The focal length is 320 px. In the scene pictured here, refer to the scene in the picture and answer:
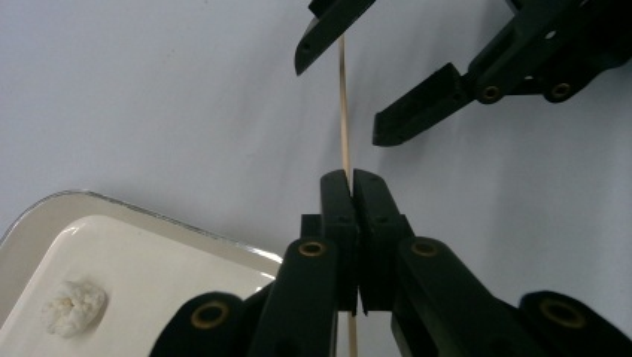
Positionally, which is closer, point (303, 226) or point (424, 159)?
point (303, 226)

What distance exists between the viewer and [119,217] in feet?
0.526

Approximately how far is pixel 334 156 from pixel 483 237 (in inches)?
3.20

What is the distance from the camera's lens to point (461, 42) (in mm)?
187

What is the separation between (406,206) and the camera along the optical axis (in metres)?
0.158

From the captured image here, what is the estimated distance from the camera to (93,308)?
0.470 feet

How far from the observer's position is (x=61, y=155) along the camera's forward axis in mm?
181

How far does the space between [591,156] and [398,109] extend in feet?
0.345

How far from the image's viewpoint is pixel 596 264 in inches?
5.65

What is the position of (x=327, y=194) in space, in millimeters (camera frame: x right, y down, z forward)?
(3, 4, 91)

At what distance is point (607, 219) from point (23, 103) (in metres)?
0.323

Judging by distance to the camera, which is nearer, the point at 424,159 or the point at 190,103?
the point at 424,159

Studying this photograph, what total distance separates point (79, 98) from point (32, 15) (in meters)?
0.084

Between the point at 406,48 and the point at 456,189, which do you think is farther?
the point at 406,48

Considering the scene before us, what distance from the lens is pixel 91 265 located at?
0.156 meters

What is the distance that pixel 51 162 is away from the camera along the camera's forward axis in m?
0.180

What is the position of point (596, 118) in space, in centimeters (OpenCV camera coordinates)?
(14.5, -3.1, 16.6)
